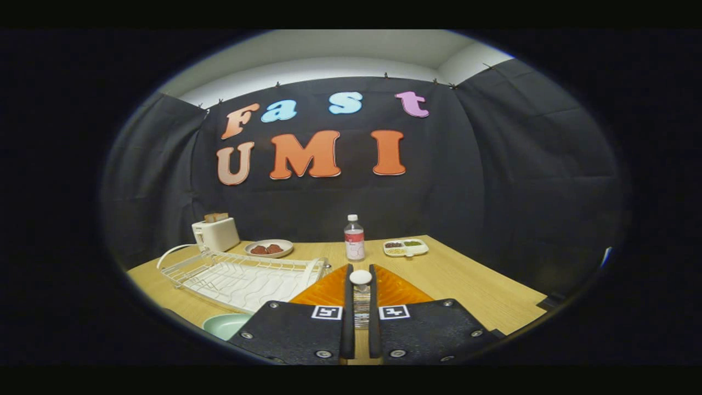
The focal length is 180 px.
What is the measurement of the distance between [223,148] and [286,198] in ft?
1.688

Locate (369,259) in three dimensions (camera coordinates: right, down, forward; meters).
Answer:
(0.043, 0.206, 0.568)

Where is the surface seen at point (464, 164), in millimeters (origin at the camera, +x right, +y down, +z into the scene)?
(563, -241, 790)

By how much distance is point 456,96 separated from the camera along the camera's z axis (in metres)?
0.769

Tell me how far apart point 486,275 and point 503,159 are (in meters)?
0.692

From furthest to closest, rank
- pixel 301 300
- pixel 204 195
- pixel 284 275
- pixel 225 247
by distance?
pixel 204 195 → pixel 225 247 → pixel 284 275 → pixel 301 300

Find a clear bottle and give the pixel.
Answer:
[361,299]

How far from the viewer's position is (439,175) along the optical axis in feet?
2.630

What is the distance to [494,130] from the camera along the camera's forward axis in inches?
25.82

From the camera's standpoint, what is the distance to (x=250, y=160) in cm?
73.6

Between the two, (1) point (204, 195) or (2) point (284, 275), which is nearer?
(2) point (284, 275)

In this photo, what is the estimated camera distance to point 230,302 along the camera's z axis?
0.836 feet

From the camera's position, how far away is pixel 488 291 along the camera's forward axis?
282 mm

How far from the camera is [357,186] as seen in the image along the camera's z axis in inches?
30.36

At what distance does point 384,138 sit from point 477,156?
537 mm

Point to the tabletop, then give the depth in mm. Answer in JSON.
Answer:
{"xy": [466, 285], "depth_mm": 341}

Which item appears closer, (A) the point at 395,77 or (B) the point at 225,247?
(B) the point at 225,247

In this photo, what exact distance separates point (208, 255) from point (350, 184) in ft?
2.124

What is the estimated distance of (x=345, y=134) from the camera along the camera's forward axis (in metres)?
0.756
